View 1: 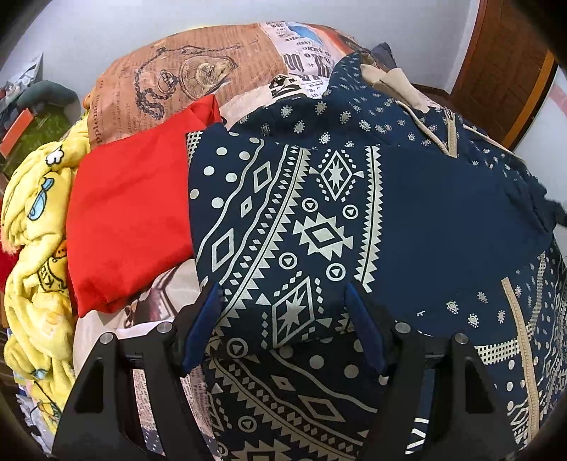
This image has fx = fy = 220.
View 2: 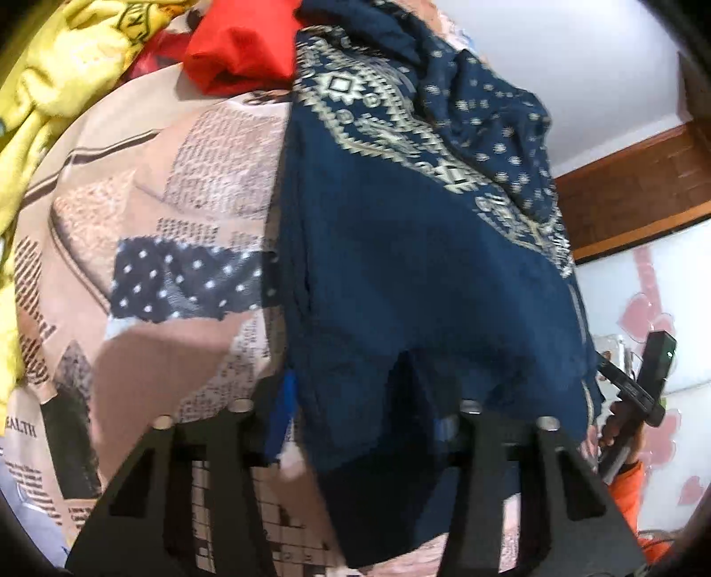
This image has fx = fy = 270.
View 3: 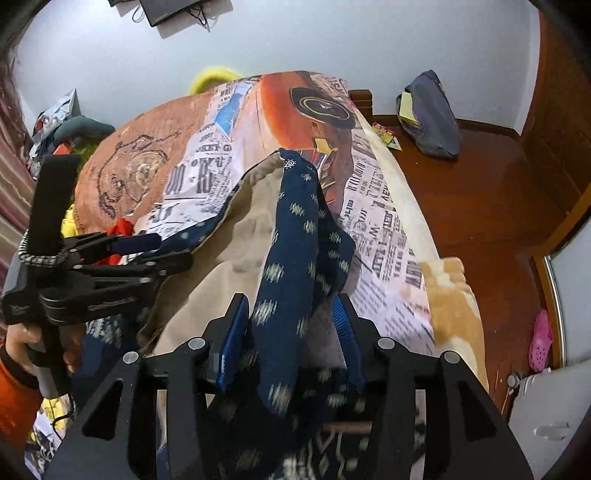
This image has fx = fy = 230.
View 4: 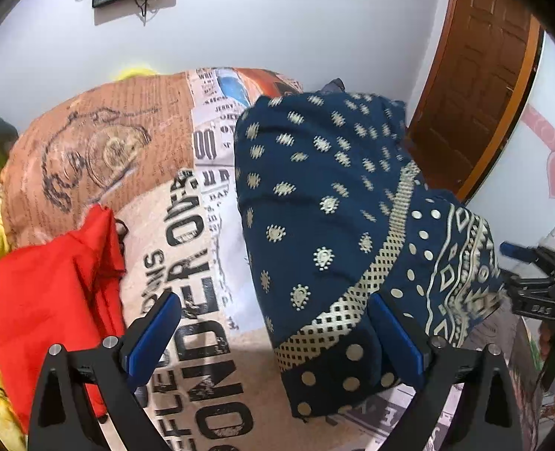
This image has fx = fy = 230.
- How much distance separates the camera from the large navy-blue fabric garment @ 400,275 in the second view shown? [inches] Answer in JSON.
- {"result_in": 5.1}
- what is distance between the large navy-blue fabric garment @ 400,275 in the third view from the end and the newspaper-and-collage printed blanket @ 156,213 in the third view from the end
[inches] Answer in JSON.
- {"result_in": 4.9}
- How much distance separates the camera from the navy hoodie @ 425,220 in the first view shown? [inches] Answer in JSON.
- {"result_in": 5.6}
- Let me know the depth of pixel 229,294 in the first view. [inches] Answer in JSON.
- {"result_in": 4.6}
